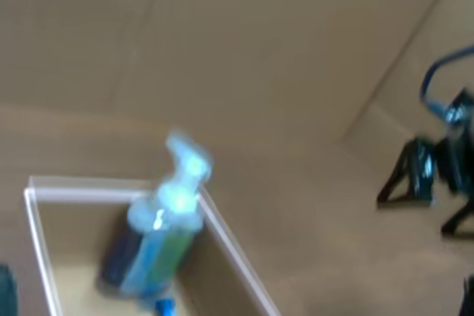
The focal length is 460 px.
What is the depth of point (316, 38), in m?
0.921
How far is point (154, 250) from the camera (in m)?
0.436
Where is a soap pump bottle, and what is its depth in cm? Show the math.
Pixel: (144, 259)
Opposite edges: (131, 203), (193, 238)
Apparent span = √((193 − 131)² + (238 − 203)²) = 71 px
Real span ≈ 7.1 cm
Distance from the camera = focal length × real span ÷ apparent span = 460 × 7.1 ÷ 71 = 46.0 cm
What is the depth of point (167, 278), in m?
0.476
